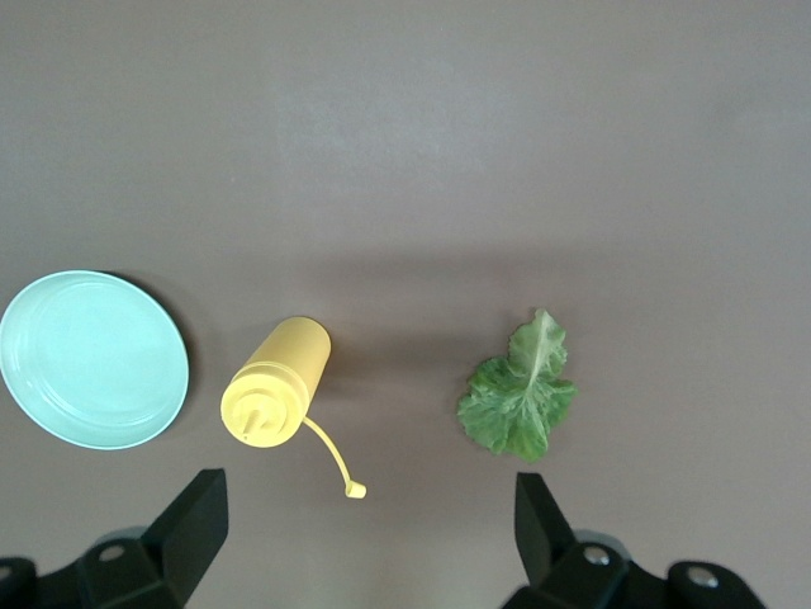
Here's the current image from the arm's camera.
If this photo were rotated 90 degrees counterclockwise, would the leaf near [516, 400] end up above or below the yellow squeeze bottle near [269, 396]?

above

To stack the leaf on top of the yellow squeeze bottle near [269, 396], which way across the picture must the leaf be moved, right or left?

left

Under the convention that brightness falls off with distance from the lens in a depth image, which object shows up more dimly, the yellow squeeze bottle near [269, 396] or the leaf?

the leaf

